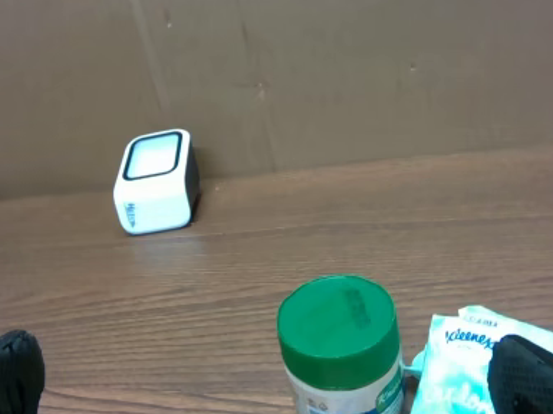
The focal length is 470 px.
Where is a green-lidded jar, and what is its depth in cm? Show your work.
Position in the image: (341, 357)
Edge pixels: (286, 371), (401, 354)
Span in the image = √((401 − 286)² + (371 − 354)²) = 116 px
True span ≈ 6.0 cm
Depth = focal length × true span ÷ span in the image = 470 × 6.0 ÷ 116 = 24.3 cm
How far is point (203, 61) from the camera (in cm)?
61.7
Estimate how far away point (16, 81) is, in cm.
70.7
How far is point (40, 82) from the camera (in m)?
0.697
